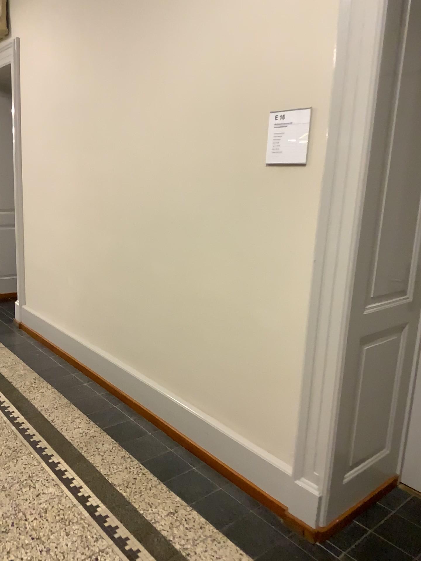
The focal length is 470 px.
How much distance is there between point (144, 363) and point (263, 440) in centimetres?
102

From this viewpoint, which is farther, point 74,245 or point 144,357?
point 74,245

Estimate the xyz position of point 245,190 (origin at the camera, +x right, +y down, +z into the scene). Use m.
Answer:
(0.16, -0.38, 2.11)

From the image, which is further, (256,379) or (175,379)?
(175,379)

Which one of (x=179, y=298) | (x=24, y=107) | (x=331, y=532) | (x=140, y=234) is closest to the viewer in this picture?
(x=331, y=532)

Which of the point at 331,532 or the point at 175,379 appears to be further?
the point at 175,379

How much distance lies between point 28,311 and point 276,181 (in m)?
3.06

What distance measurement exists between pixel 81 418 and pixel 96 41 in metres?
2.34

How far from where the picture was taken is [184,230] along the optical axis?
2469 mm

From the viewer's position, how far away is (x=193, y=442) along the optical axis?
8.18 ft

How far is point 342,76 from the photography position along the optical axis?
5.41ft

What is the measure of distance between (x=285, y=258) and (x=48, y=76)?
2.64 m

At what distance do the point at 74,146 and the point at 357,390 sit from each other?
99.5 inches

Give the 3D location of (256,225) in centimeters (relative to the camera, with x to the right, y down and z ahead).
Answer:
(21, -22, 207)

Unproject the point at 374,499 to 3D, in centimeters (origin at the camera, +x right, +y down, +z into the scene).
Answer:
(77, 104, 216)

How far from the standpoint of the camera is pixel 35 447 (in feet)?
7.99

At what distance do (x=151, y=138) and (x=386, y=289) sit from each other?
59.7 inches

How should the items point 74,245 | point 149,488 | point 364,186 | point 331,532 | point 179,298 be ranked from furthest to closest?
point 74,245, point 179,298, point 149,488, point 331,532, point 364,186

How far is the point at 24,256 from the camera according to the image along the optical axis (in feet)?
13.5

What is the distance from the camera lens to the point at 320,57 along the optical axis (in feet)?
5.74

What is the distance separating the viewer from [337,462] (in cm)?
189

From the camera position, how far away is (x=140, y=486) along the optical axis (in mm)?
2170

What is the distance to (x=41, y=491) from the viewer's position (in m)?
2.10
